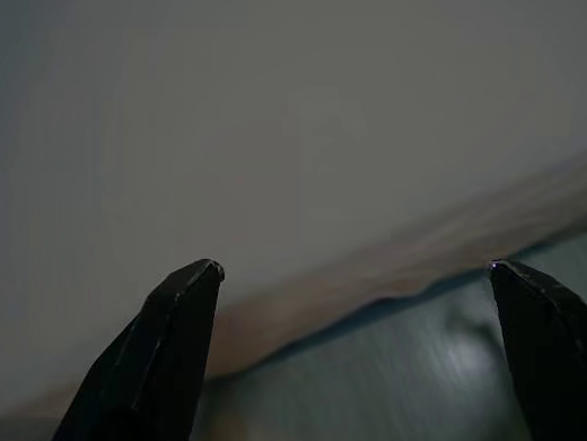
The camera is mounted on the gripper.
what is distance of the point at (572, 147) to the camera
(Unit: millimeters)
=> It's roughly 292 mm from the lens.
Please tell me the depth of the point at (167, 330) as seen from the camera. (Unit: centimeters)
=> Its depth is about 7.9 cm.
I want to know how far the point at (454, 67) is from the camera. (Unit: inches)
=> About 12.5 in.
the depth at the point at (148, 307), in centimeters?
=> 8.5 cm, roughly.
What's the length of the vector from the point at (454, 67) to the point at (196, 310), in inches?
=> approx 11.3 in
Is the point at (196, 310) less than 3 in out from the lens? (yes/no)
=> no
